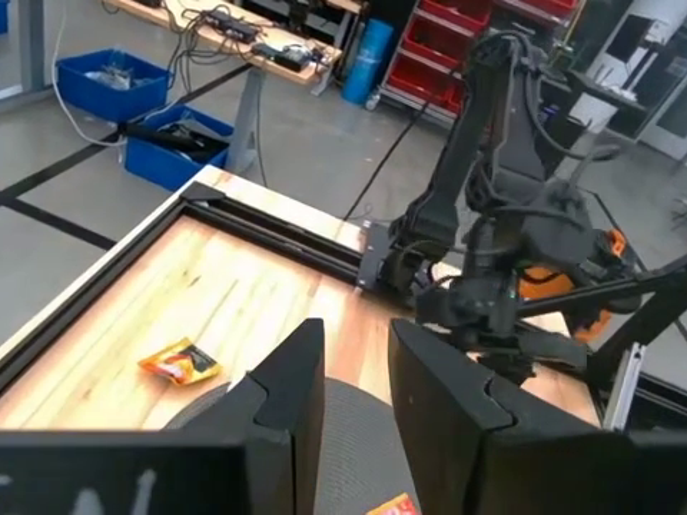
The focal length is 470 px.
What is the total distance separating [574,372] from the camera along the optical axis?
78.6 centimetres

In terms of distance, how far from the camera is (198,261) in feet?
2.191

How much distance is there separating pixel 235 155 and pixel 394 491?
6.962 ft

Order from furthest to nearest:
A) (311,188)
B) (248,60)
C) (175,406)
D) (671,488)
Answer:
(311,188) > (248,60) > (175,406) > (671,488)

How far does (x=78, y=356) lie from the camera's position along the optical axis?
479mm

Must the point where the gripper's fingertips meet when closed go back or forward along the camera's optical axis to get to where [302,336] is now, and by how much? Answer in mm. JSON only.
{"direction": "back", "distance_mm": 17}

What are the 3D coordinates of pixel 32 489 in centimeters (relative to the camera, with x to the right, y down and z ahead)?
(-2.4, 1.8, 3.4)

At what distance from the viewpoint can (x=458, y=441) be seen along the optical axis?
6.6cm

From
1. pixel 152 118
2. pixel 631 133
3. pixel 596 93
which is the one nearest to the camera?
pixel 152 118

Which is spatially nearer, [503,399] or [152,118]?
[503,399]

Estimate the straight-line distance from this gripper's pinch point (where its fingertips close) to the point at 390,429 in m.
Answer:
0.487

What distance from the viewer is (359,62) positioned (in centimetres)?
408.4

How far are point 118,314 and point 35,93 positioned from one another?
2534mm

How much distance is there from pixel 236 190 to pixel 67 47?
111.16 inches

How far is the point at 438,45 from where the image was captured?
4162mm

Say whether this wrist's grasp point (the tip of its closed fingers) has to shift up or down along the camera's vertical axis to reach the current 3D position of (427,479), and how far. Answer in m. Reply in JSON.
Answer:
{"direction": "down", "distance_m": 0.018}

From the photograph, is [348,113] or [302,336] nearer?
[302,336]

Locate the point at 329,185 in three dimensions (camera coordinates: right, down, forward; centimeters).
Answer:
(-9.0, -44.8, 288.1)

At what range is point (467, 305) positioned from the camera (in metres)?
0.440

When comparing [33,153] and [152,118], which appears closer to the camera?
[33,153]

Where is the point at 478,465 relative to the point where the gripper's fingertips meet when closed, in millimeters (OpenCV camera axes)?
(14, 7, -49)

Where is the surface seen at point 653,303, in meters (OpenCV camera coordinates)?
(0.445, 0.067, 0.690)

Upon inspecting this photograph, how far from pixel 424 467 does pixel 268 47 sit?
6.647 ft

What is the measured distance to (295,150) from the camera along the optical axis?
309.1cm

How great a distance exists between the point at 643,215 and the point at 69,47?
5.142 metres

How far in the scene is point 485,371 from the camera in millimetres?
78

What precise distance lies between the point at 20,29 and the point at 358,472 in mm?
2813
